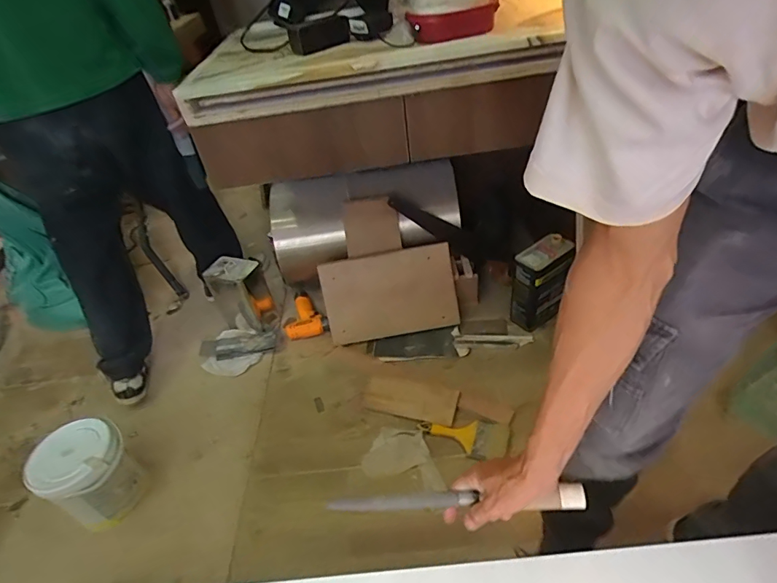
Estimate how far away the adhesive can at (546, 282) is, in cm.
132.6
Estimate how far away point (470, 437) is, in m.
1.120
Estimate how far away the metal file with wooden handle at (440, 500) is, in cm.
55.8
